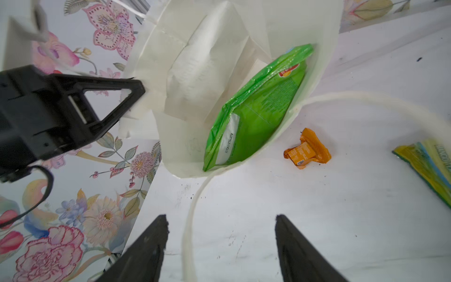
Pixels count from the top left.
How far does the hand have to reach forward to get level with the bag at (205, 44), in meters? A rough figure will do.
0.18 m along the approach axis.
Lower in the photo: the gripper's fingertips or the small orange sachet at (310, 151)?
The gripper's fingertips are lower in the photo.
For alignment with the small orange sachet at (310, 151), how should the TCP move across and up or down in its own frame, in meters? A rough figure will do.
Shift 0.17 m to the right and 0.07 m down.
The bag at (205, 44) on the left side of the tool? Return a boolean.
True
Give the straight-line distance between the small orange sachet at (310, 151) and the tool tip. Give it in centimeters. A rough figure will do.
Approximately 26 cm.
